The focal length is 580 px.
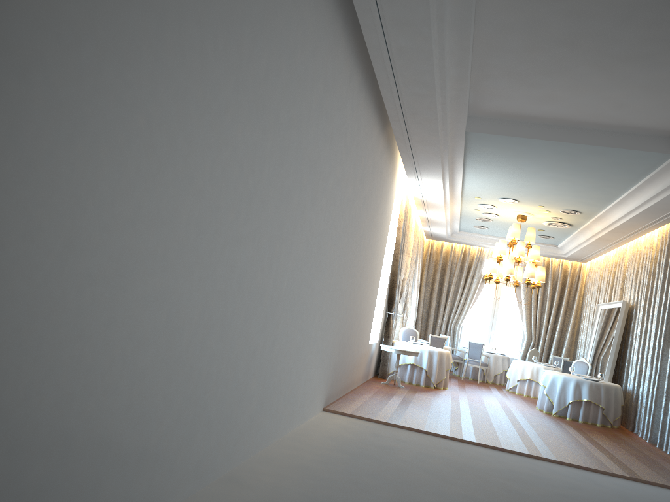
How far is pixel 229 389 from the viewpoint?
4.30 meters

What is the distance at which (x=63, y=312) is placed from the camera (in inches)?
92.1

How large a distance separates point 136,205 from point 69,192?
1.57 ft

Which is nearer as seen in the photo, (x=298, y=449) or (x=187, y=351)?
(x=187, y=351)

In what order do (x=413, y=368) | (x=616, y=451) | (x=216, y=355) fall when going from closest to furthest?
1. (x=216, y=355)
2. (x=616, y=451)
3. (x=413, y=368)

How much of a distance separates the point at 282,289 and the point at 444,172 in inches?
243

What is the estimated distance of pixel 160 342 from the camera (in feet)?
10.4

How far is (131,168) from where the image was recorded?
104 inches

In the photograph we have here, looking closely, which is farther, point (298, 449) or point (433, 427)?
point (433, 427)

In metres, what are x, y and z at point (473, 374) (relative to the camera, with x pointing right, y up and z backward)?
(3.97, -3.54, -16.65)

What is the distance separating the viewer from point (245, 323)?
441 cm

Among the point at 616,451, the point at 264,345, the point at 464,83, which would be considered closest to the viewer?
the point at 264,345

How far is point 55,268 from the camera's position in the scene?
2249 millimetres

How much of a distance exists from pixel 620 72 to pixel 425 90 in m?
2.19

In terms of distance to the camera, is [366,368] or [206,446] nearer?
[206,446]

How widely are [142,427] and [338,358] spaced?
17.7 feet

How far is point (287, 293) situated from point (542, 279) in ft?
31.0

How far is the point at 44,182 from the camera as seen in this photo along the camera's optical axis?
6.96 ft

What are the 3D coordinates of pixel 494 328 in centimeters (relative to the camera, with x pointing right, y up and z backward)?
(513, -249, -1867)

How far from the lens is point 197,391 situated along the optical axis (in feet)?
12.2

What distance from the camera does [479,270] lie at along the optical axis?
18529 mm

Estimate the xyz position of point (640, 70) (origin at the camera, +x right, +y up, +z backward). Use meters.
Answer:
(3.39, 2.01, -6.43)

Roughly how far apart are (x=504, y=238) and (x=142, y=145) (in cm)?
1604
